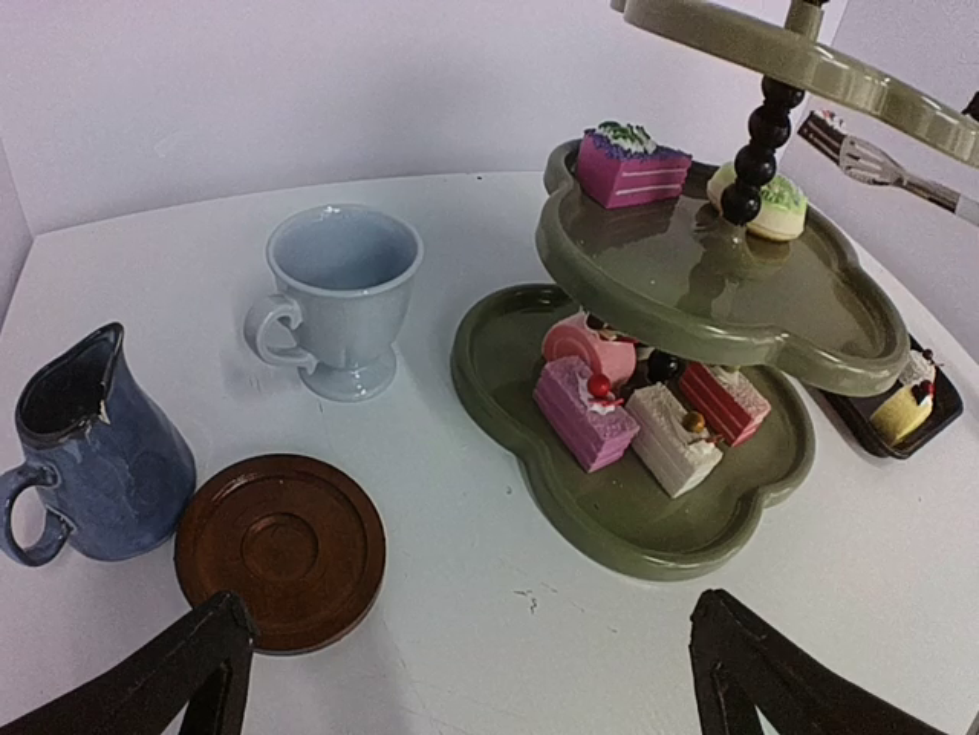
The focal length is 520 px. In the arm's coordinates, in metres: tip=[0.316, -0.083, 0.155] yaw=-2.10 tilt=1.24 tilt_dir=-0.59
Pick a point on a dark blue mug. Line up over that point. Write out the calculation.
Dark blue mug: at (110, 466)
Spot straight below the gripper: (418, 713)
Offset right in the picture ≈ -0.152 m
Offset up in the picture ≈ 0.074 m
Picture right, in the arm's axes = (cos(yaw), sin(yaw)) = (cos(-2.10), sin(-2.10)) = (-0.505, -0.863)
Picture up, in the arm's axes = (-sin(yaw), cos(yaw)) = (0.863, -0.505)
Move = offset right × picture right + offset up × picture up = -0.152 × (-0.505, -0.863) + 0.074 × (0.863, -0.505) = (0.141, 0.094) m
New position = tip + move = (0.316, -0.083) + (0.141, 0.094) = (0.457, 0.011) m
Distance to move = √(0.141² + 0.094²) = 0.169 m
Lined up already (within 0.02 m)? 0.169 ≥ 0.02, so no
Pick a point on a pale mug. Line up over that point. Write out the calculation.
Pale mug: at (344, 261)
Spot straight below the gripper: (418, 713)
Offset right in the picture ≈ -0.067 m
Offset up in the picture ≈ 0.234 m
Picture right, in the arm's axes = (cos(yaw), sin(yaw)) = (cos(-2.10), sin(-2.10)) = (-0.505, -0.863)
Picture up, in the arm's axes = (-sin(yaw), cos(yaw)) = (0.863, -0.505)
Move = offset right × picture right + offset up × picture up = -0.067 × (-0.505, -0.863) + 0.234 × (0.863, -0.505) = (0.236, -0.060) m
New position = tip + move = (0.316, -0.083) + (0.236, -0.060) = (0.552, -0.143) m
Distance to move = √(0.236² + (-0.060)²) = 0.244 m
Lined up already (within 0.02 m)? 0.244 ≥ 0.02, so no
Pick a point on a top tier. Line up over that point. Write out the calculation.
Top tier: at (722, 31)
Spot straight below the gripper: (418, 713)
Offset right in the picture ≈ 0.068 m
Offset up in the picture ≈ 0.143 m
Picture right, in the arm's axes = (cos(yaw), sin(yaw)) = (cos(-2.10), sin(-2.10)) = (-0.505, -0.863)
Picture up, in the arm's axes = (-sin(yaw), cos(yaw)) = (0.863, -0.505)
Move = offset right × picture right + offset up × picture up = 0.068 × (-0.505, -0.863) + 0.143 × (0.863, -0.505) = (0.089, -0.131) m
New position = tip + move = (0.316, -0.083) + (0.089, -0.131) = (0.405, -0.214) m
Distance to move = √(0.089² + (-0.131)²) = 0.158 m
Lined up already (within 0.02 m)? 0.158 ≥ 0.02, so no
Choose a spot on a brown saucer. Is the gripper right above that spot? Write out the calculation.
Brown saucer: at (280, 529)
Spot straight below the gripper: (418, 713)
Offset right in the picture ≈ -0.077 m
Offset up in the picture ≈ 0.086 m
Picture right, in the arm's axes = (cos(yaw), sin(yaw)) = (cos(-2.10), sin(-2.10)) = (-0.505, -0.863)
Picture up, in the arm's axes = (-sin(yaw), cos(yaw)) = (0.863, -0.505)
Move = offset right × picture right + offset up × picture up = -0.077 × (-0.505, -0.863) + 0.086 × (0.863, -0.505) = (0.113, 0.023) m
New position = tip + move = (0.316, -0.083) + (0.113, 0.023) = (0.429, -0.060) m
Distance to move = √(0.113² + 0.023²) = 0.115 m
Lined up (within 0.02 m)? 0.115 ≥ 0.02, so no
